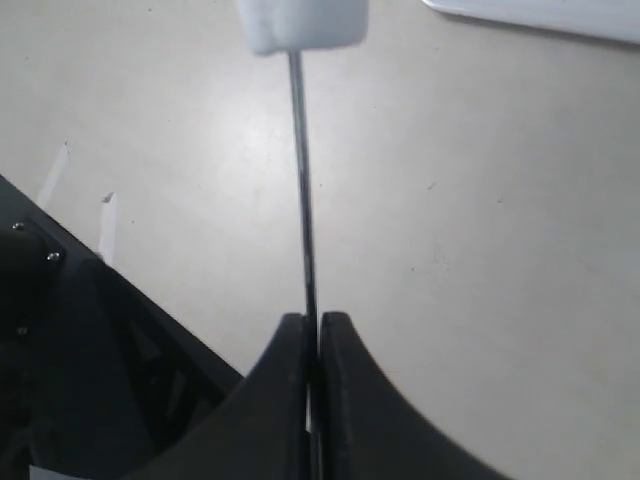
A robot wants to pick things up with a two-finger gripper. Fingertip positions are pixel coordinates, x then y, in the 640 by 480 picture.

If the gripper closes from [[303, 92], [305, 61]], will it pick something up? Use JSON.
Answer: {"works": true}

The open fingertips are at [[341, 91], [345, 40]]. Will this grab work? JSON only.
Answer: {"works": false, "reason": "misses"}

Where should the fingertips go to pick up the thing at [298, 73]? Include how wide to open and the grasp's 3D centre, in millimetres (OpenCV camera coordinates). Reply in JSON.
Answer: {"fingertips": [[264, 92], [345, 61]], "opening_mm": 66, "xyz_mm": [-11, -97, 340]}

